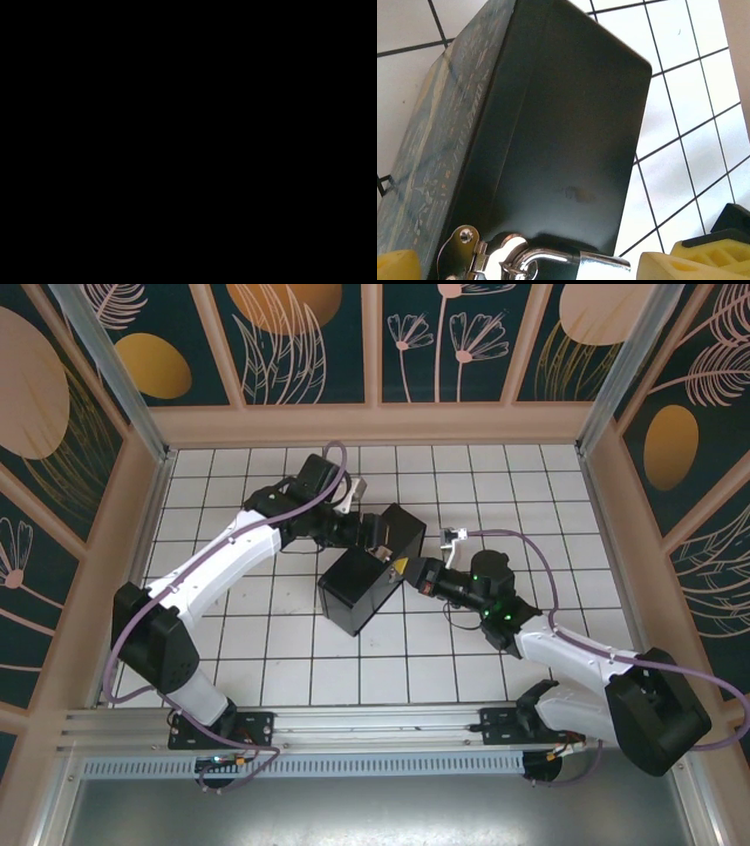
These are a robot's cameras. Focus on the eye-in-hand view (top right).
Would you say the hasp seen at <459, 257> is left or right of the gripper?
left

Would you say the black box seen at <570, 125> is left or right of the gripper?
right

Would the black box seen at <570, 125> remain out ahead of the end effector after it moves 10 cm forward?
no

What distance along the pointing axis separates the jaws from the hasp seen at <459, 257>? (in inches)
0.3 in

